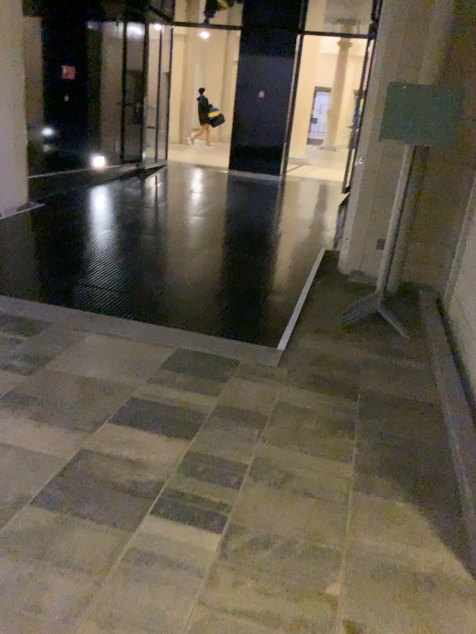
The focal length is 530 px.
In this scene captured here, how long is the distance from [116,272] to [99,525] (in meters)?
2.91

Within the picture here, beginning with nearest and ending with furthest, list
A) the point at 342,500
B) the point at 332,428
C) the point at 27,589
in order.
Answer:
the point at 27,589
the point at 342,500
the point at 332,428

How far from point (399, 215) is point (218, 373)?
244 centimetres

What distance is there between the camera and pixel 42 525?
1.93 metres

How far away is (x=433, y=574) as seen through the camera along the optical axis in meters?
1.90

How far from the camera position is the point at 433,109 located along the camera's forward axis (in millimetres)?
3707

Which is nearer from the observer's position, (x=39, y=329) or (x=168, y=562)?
(x=168, y=562)

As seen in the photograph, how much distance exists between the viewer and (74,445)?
240 centimetres

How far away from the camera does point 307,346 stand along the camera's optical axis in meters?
3.71

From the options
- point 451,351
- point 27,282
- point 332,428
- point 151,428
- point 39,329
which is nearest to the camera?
point 151,428

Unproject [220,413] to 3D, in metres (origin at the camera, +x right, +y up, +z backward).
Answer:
(-0.09, -0.55, -2.79)

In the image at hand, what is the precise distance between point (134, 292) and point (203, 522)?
2.57 metres

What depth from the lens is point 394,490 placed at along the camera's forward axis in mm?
2324

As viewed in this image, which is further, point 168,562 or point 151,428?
point 151,428

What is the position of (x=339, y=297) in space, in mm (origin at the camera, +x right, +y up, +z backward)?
(920, 115, -4730)

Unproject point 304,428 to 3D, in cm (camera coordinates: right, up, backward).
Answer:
(35, -61, -273)

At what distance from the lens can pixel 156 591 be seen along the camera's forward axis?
5.62 feet

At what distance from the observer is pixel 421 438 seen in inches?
108

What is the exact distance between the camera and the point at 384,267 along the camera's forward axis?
4254mm

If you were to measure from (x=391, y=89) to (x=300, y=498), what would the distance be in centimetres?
293

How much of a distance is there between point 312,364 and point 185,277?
5.46 ft

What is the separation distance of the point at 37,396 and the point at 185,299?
68.0 inches

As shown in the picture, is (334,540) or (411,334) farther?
(411,334)
